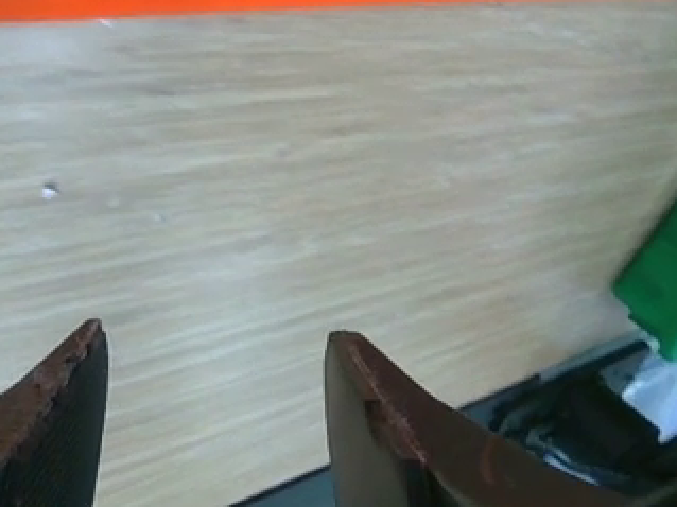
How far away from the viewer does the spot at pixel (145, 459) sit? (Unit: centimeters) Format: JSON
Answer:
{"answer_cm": 35.7}
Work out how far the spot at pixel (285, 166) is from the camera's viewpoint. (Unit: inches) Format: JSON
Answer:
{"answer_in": 12.0}
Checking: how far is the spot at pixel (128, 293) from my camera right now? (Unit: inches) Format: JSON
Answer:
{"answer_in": 11.4}
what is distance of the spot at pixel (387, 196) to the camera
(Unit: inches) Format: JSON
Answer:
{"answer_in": 14.1}
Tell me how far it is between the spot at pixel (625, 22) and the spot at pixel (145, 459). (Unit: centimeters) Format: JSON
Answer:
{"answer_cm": 29.7}
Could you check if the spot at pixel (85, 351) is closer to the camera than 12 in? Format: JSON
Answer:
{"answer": true}
